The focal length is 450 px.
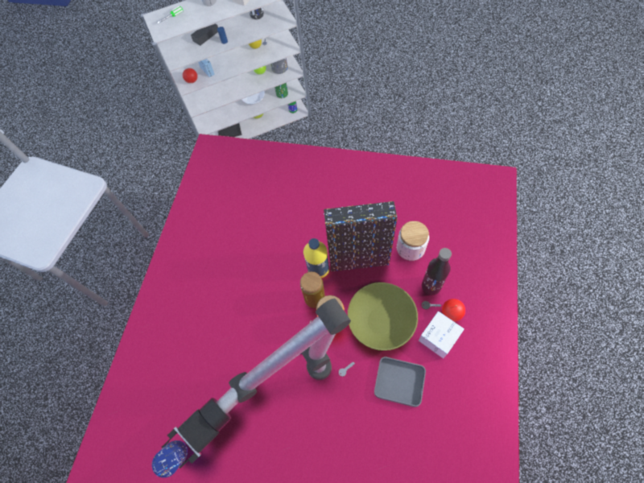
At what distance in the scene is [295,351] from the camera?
100.8 centimetres

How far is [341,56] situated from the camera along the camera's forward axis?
2.722m

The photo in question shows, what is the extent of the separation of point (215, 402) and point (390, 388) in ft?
1.533

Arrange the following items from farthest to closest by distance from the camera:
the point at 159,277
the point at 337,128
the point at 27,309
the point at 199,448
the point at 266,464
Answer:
the point at 337,128, the point at 27,309, the point at 159,277, the point at 266,464, the point at 199,448

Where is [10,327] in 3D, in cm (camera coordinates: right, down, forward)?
(-143.8, 39.6, 207.0)

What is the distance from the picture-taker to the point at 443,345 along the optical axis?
1.212 metres

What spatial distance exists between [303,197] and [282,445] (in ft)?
2.524

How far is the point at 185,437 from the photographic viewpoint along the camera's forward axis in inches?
43.02

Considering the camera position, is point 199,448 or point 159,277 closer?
point 199,448

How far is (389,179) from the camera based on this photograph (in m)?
1.535

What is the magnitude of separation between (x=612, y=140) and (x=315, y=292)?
78.23 inches

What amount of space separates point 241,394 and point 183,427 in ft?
0.513

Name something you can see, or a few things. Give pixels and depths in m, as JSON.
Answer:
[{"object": "bottle", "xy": [316, 258], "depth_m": 1.269}, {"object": "jar", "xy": [311, 288], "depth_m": 1.224}, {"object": "bowl", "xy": [382, 315], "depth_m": 1.317}, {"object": "box", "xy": [440, 335], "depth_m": 1.225}]

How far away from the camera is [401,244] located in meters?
1.338

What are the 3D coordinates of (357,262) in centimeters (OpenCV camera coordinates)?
(10.8, 6.4, 135.4)

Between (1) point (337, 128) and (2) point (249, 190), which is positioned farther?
(1) point (337, 128)

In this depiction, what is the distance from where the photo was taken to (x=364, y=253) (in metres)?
1.302

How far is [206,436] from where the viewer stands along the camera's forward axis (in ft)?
3.608
